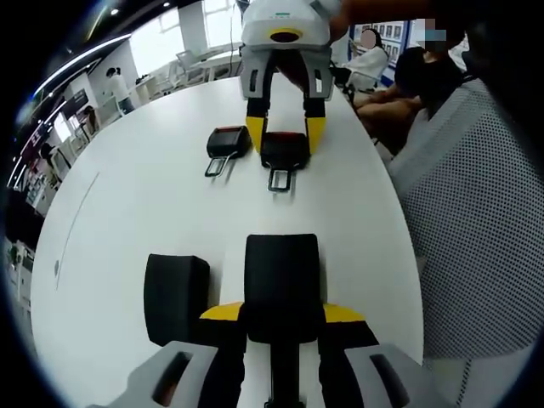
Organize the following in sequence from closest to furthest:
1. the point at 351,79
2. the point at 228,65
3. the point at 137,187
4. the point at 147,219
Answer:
the point at 147,219, the point at 137,187, the point at 351,79, the point at 228,65

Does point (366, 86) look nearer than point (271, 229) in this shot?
No

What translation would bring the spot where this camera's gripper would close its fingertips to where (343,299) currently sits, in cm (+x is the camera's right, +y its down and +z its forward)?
(4.7, 0.7, 1.0)

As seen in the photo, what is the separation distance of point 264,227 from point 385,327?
5.48 inches

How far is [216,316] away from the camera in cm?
8.0

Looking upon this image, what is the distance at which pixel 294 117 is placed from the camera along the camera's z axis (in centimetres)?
25.9

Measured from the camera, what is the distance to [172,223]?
0.164m

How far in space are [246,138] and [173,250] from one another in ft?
0.524

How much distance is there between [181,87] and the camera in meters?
2.216

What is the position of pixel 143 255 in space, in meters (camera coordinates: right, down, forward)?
(-0.142, 0.041, 0.146)

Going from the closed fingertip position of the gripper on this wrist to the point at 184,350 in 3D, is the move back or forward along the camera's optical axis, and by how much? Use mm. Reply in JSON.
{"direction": "back", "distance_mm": 68}

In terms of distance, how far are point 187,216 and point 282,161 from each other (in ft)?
0.381

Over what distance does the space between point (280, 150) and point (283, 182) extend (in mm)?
37

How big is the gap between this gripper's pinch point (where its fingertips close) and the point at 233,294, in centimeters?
4.3

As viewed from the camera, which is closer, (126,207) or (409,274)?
(409,274)

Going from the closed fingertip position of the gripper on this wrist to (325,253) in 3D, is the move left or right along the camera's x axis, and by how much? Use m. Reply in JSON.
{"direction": "right", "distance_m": 0.035}

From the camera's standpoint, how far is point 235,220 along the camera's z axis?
6.47 inches

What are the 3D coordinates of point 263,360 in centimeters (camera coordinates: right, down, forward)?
(-1.2, 10.7, 10.2)

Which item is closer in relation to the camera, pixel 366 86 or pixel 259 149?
pixel 259 149

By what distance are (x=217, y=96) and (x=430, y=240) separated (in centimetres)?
48.3

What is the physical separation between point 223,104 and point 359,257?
1.180 ft

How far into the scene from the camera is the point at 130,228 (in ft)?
0.532

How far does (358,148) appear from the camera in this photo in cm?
21.8

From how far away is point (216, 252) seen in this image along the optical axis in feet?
0.486

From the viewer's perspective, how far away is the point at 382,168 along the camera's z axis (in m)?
0.198

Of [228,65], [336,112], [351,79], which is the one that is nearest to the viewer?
[336,112]

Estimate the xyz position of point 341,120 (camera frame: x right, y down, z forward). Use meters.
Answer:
(0.102, -0.160, 0.258)
